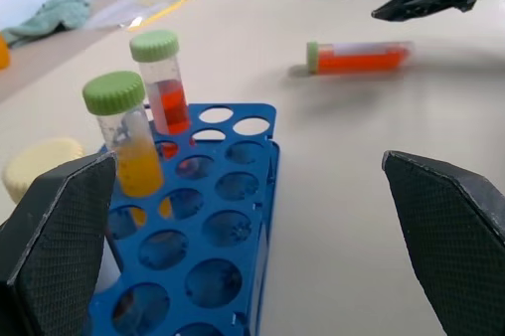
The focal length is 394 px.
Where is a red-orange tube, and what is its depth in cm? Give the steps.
Position in the image: (360, 56)
Edges: (307, 58), (407, 58)
Apparent size = 407 - 307 = 100 px
Actual size ≈ 10.7 cm
Distance = focal length × actual size / apparent size = 394 × 10.7 / 100 = 42.2 cm
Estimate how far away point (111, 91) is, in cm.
20.6
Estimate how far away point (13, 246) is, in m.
0.061
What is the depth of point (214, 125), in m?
0.302
